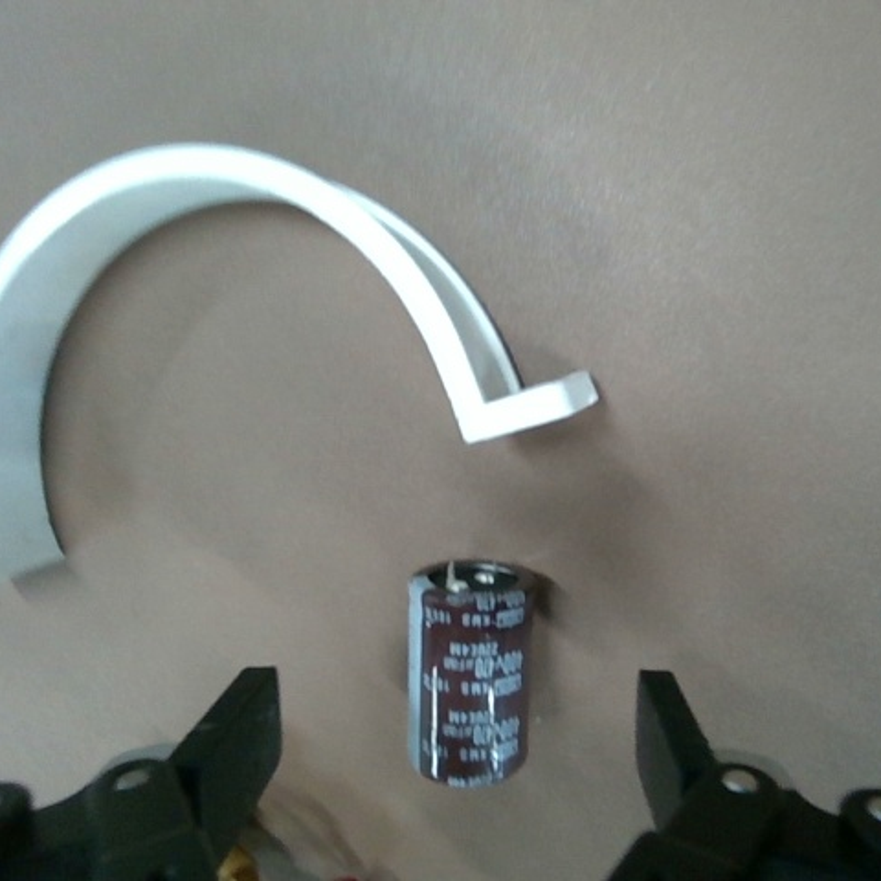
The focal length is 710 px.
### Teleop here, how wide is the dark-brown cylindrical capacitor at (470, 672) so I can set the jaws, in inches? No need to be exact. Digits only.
1

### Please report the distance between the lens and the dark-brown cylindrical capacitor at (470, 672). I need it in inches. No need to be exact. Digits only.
6

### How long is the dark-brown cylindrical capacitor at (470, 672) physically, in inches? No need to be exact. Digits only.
2

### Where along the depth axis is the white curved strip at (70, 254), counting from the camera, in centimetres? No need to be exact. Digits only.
19

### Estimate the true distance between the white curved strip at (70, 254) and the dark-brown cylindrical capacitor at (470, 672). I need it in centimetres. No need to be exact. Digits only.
15

